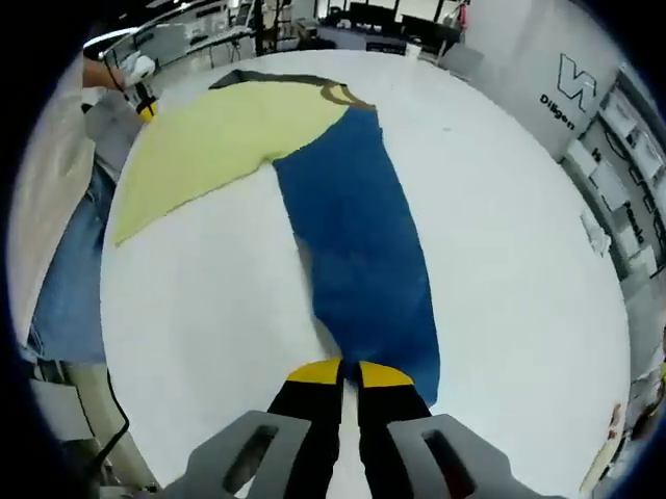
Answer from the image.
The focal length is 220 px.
farther from lens, point [386, 343] or point [407, 77]: Point [407, 77]
larger camera distance point [254, 227] or point [479, 217]: Point [479, 217]
point [487, 294] or point [472, 371] farther away: Point [487, 294]
distance from point [254, 227] to point [472, 371]: 0.249 metres
